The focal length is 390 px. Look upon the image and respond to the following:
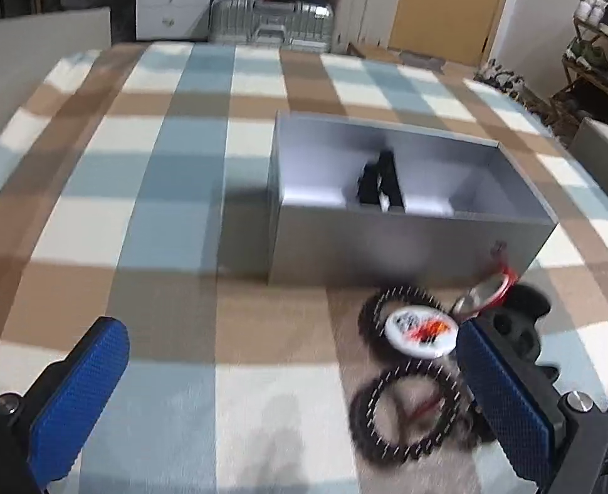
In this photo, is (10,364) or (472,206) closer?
(10,364)

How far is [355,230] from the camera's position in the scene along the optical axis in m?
0.199

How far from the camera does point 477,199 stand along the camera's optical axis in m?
0.300

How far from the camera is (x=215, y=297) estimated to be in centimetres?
21.6

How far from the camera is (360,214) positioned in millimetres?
191

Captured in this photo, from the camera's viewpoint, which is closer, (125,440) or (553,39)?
(125,440)

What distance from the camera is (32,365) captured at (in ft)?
0.526

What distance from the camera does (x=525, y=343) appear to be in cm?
19.1

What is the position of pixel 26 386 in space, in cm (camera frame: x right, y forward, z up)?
(-14.1, 15.1, -7.6)

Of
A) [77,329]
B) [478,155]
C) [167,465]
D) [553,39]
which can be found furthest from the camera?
[553,39]

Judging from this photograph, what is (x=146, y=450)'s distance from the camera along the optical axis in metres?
0.149

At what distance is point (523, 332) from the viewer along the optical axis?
194 millimetres

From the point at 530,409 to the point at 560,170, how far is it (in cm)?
46.4

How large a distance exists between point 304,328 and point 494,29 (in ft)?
8.502

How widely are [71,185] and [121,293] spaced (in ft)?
0.388

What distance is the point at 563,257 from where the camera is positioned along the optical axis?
29.1cm

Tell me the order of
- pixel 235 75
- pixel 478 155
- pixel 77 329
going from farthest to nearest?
1. pixel 235 75
2. pixel 478 155
3. pixel 77 329

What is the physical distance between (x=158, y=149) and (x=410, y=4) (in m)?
2.195

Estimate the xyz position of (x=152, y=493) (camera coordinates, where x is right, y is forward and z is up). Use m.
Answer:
(-0.065, 0.135, -0.110)

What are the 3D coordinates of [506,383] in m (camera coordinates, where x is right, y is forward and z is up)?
(0.049, 0.080, -0.034)

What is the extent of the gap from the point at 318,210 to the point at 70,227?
172 mm

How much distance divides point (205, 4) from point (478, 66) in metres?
1.811

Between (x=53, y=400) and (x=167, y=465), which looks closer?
(x=53, y=400)
